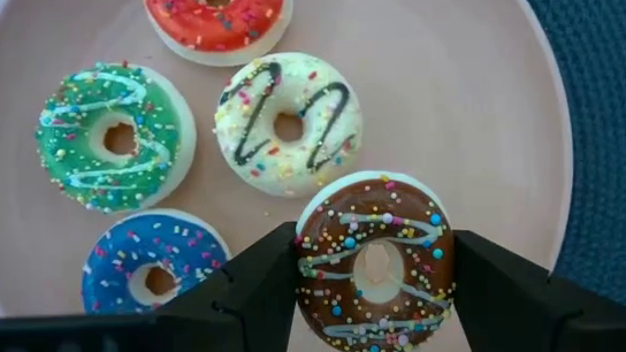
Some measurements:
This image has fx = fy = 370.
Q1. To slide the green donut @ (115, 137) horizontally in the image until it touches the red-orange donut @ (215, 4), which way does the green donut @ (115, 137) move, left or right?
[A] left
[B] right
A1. B

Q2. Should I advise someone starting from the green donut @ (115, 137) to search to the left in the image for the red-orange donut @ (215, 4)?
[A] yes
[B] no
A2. B

